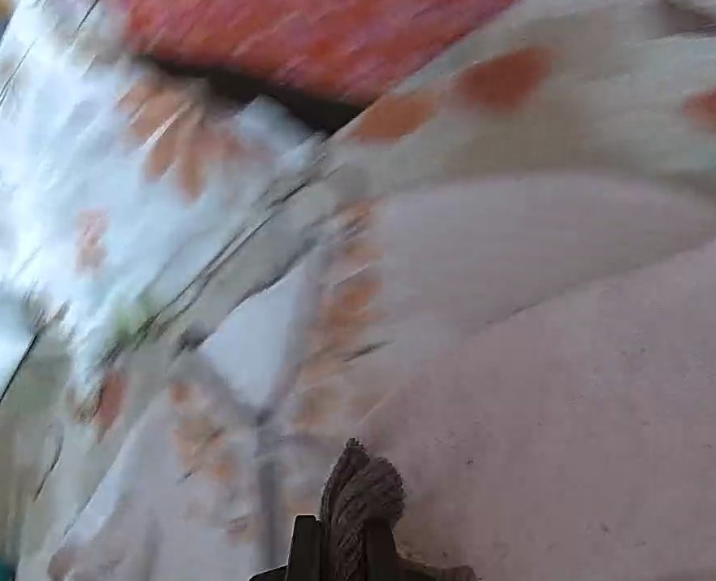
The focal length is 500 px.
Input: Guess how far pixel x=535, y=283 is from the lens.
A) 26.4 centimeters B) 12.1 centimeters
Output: A) 26.4 centimeters
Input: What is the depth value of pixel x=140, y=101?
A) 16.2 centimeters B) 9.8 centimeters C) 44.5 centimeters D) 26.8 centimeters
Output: C) 44.5 centimeters
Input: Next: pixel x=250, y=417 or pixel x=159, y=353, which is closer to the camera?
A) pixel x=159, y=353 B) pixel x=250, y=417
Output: B) pixel x=250, y=417
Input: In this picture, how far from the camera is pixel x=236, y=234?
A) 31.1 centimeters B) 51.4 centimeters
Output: B) 51.4 centimeters
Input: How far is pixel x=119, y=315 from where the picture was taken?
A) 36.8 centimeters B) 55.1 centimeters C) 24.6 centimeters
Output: B) 55.1 centimeters
